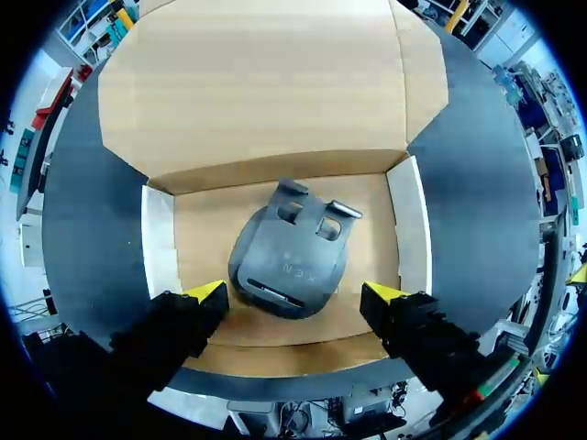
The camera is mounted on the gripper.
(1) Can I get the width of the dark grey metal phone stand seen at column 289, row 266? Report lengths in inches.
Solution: 3.0 inches
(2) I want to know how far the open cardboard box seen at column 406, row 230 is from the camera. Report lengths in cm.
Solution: 12.6 centimetres
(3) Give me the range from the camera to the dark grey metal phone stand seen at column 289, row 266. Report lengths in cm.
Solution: 12.0 centimetres
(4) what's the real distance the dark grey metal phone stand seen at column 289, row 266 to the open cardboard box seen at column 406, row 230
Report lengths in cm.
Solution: 8.9 centimetres
